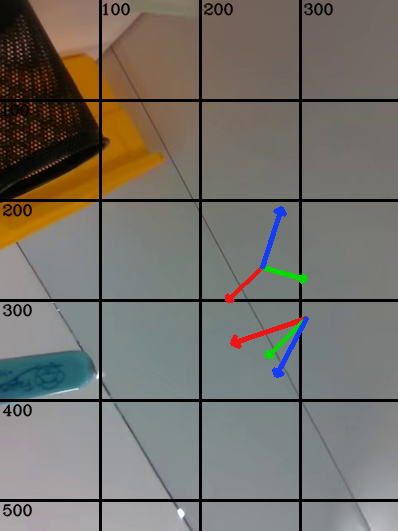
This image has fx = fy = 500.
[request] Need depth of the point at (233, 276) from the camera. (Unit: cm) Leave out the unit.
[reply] 54.6
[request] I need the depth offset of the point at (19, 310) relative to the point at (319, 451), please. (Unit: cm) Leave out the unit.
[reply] 21.2
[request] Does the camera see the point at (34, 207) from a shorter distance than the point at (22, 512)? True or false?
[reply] True
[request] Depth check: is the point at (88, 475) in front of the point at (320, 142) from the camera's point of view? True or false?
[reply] False
